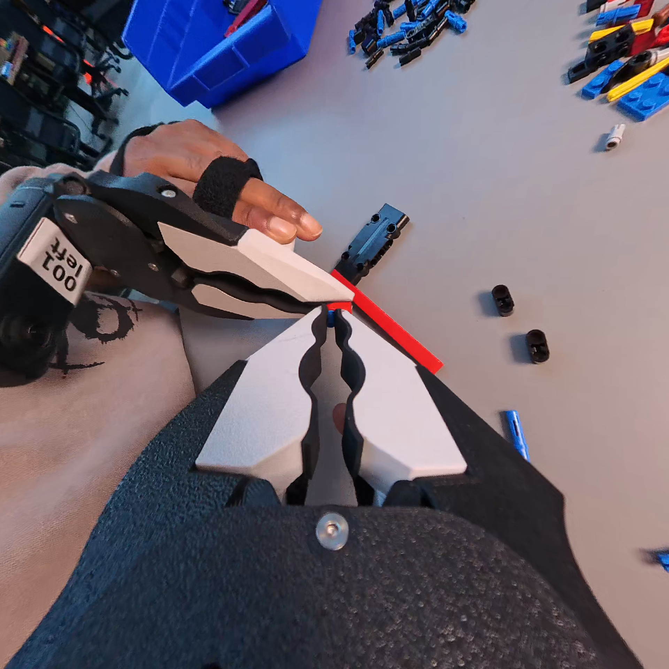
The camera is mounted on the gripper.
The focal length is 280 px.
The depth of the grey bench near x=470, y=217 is 16.6 centimetres.
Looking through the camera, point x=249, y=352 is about 24.5 centimetres away.
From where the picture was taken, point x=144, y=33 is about 33.4 centimetres away.
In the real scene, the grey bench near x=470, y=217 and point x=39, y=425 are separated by 30.2 centimetres, point to point.
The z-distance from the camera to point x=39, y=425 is 18.2 centimetres.
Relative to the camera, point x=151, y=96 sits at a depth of 285.2 centimetres.
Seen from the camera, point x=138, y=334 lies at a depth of 27.1 centimetres.
